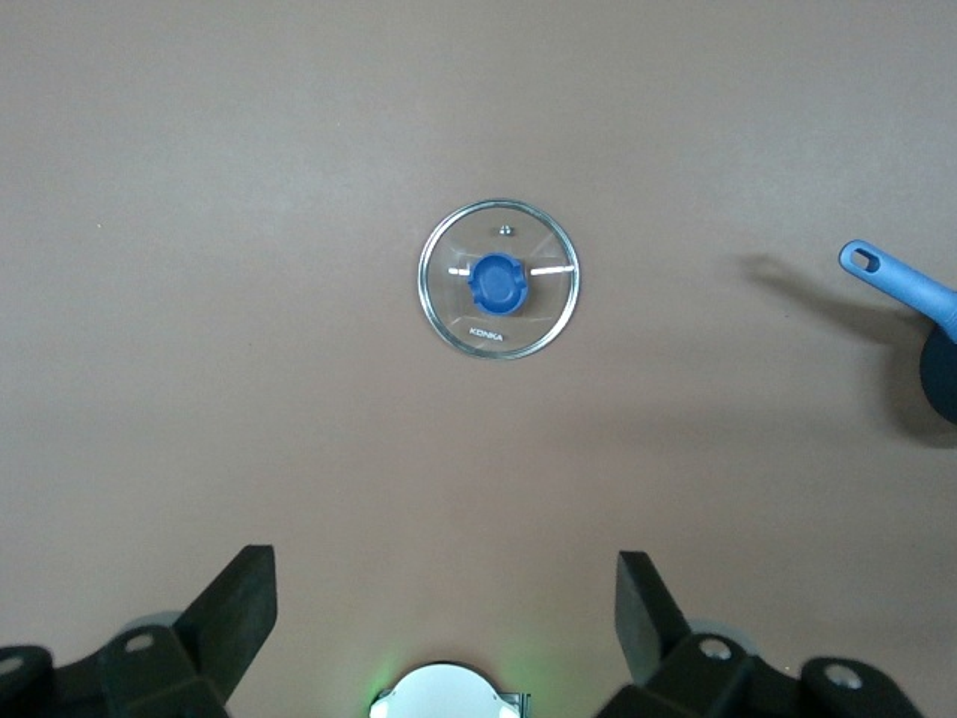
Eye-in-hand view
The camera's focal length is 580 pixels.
<question>Suppose the handle at (869,262) leans over sideways onto the blue knob at (497,277). Which side of the handle at (869,262) should be propped, left or right, camera's view?
[1] left
[2] right</question>
<answer>1</answer>
<question>Dragging the mouse pointer from the blue knob at (497,277) to the handle at (869,262) in this image, which way would it move, right or left?
[1] left
[2] right</question>
<answer>2</answer>
